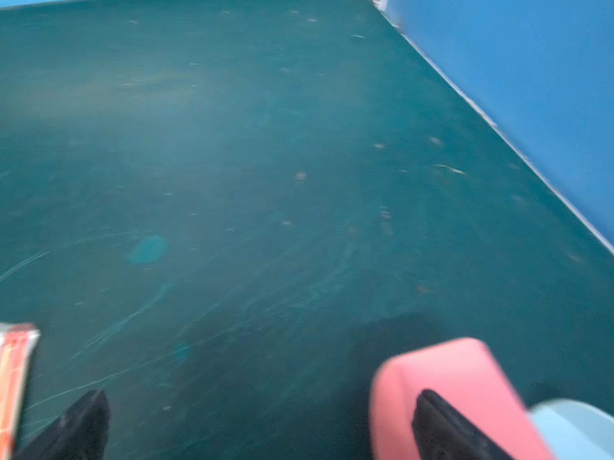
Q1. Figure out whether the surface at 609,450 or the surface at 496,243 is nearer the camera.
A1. surface at 609,450

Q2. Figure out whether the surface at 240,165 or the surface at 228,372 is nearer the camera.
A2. surface at 228,372

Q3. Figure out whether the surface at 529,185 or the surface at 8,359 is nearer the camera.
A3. surface at 8,359

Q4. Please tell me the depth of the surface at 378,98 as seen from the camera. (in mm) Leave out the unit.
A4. 268

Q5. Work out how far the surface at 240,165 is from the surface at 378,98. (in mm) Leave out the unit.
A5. 129

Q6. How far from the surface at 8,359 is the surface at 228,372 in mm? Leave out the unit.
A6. 95

